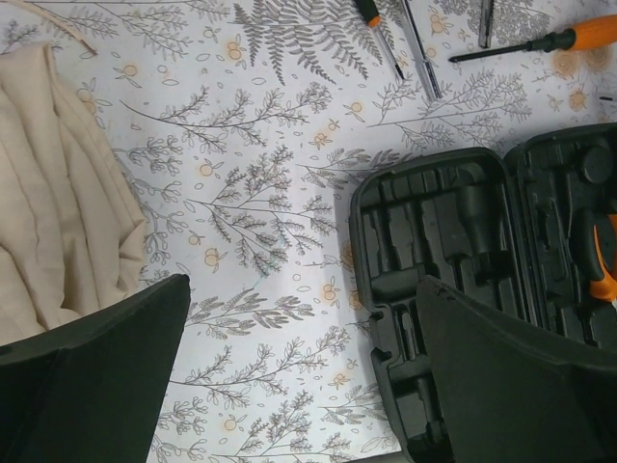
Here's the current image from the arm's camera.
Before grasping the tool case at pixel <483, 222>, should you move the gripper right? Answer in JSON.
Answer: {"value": true}
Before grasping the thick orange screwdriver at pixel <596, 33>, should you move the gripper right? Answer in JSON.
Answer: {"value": true}
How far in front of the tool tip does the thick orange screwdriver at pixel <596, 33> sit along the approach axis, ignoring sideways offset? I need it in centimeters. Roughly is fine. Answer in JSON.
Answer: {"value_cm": 28}
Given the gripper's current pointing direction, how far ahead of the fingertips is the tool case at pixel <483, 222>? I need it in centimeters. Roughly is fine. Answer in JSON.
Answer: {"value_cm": 14}
